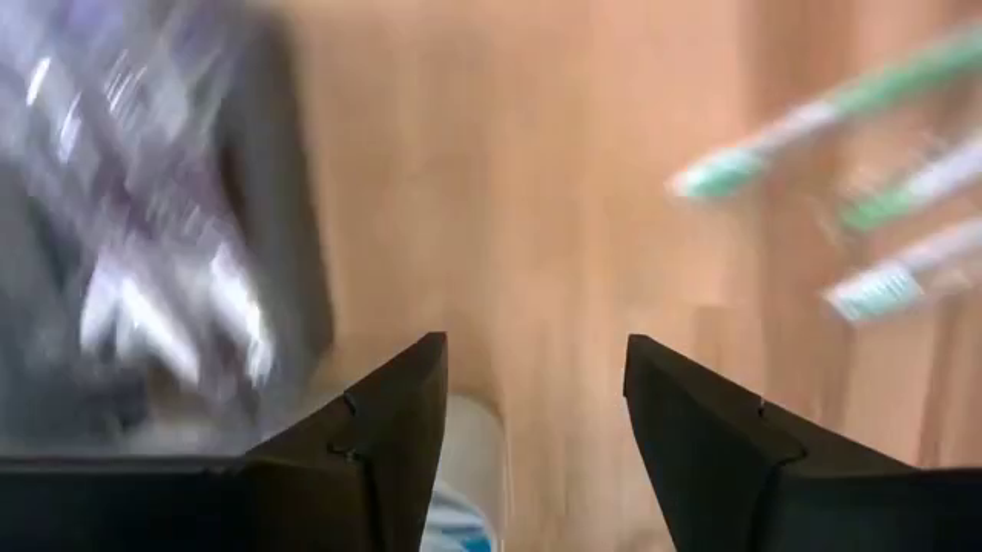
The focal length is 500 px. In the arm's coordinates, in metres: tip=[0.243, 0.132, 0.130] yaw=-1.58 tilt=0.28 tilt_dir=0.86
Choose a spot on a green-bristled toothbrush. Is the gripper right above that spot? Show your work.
Green-bristled toothbrush: at (936, 269)
Where the gripper would land: (575, 276)
Gap right in the image: about 0.150 m
Gap up in the image: about 0.006 m
Image right, in the arm's axes = (cos(yaw), sin(yaw)) = (cos(-1.58), sin(-1.58)) = (-0.009, -1.000)
Image up, in the arm's axes = (-sin(yaw), cos(yaw)) = (1.000, -0.009)
Move = gap right * image right + gap up * image up = 0.150 * (-0.009, -1.000) + 0.006 * (1.000, -0.009) = (0.005, -0.150) m
Goal = tip + move = (0.243, 0.132) + (0.005, -0.150) = (0.248, -0.018) m
Distance to move = sqrt(0.005^2 + (-0.150)^2) = 0.150 m
Lined up (within 0.02 m)? 0.150 >= 0.02, so no
